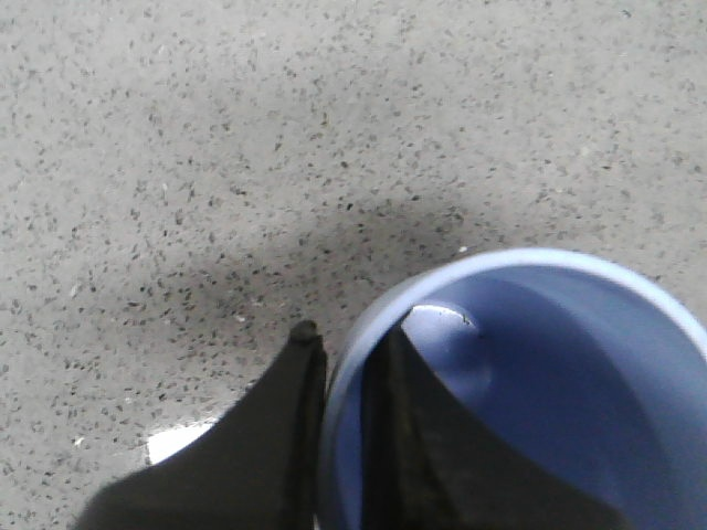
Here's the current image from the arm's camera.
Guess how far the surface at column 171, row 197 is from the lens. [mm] around 204 mm
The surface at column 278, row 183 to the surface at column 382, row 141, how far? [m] around 0.043 m
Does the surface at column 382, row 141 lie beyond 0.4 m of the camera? no
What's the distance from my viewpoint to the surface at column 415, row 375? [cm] around 9.6 cm
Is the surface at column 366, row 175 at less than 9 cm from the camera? no
